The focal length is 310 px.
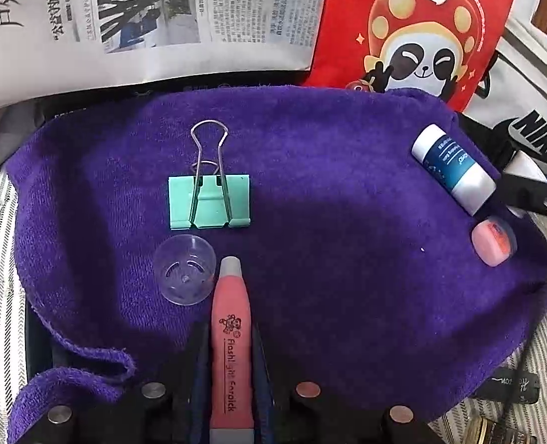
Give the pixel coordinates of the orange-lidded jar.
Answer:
[492, 241]

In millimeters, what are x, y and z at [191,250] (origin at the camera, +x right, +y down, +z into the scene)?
(-39, 13, 143)

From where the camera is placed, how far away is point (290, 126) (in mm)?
213

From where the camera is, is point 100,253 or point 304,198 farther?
point 304,198

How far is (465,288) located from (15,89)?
0.265 m

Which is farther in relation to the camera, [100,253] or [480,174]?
[480,174]

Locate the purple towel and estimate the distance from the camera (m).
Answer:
[333, 256], 0.160 m

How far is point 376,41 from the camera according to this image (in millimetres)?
211

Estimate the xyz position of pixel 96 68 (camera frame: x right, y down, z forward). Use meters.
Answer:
(-0.087, -0.083, 0.124)

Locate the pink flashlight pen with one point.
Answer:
(231, 356)

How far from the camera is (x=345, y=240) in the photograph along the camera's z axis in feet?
0.552

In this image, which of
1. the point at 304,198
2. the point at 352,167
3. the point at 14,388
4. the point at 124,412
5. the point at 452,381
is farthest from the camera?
the point at 352,167

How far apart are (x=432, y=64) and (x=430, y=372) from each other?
0.860ft

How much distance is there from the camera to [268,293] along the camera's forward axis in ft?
0.455

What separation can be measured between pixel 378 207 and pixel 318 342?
0.101 meters

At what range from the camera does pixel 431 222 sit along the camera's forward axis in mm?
197

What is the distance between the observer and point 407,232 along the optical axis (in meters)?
0.184

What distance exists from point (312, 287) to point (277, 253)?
0.025 m

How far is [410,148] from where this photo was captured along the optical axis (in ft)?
0.821

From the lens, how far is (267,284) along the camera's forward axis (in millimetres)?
141
